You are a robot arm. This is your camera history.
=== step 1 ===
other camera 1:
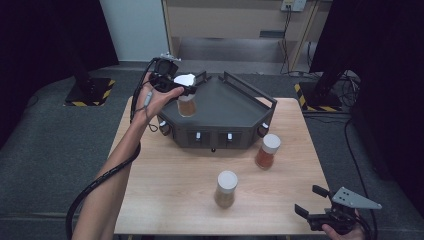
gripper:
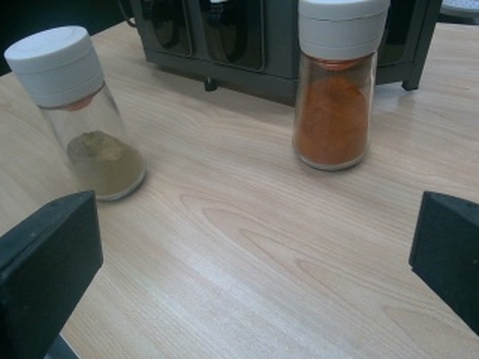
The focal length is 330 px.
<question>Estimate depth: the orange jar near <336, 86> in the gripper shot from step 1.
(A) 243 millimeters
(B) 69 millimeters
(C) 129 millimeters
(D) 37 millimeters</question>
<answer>A</answer>
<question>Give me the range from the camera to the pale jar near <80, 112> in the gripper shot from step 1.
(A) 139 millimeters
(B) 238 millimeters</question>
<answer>B</answer>
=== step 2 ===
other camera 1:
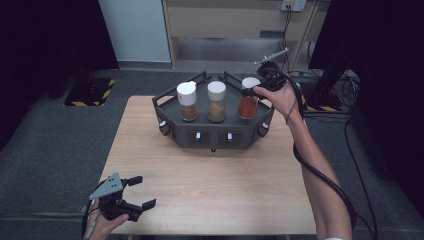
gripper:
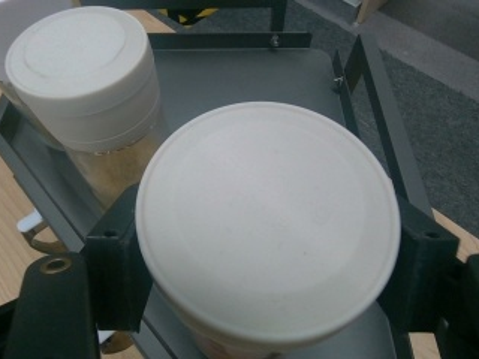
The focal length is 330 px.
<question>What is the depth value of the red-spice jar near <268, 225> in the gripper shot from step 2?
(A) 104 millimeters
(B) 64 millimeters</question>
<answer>B</answer>
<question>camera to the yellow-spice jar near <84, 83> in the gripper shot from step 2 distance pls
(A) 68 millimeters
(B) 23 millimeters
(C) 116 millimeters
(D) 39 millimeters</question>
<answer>C</answer>
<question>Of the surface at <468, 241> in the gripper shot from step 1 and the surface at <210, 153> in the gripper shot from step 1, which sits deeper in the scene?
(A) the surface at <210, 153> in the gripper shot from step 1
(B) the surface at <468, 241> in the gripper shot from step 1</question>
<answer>A</answer>
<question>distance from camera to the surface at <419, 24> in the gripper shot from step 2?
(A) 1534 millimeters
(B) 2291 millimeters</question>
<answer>A</answer>
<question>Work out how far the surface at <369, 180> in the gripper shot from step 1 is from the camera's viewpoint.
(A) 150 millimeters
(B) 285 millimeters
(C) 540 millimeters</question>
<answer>B</answer>
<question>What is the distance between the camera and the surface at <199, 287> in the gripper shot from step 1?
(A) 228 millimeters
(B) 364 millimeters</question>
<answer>A</answer>
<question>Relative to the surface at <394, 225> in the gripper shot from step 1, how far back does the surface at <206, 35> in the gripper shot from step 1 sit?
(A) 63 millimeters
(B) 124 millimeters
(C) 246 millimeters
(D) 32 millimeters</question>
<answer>B</answer>
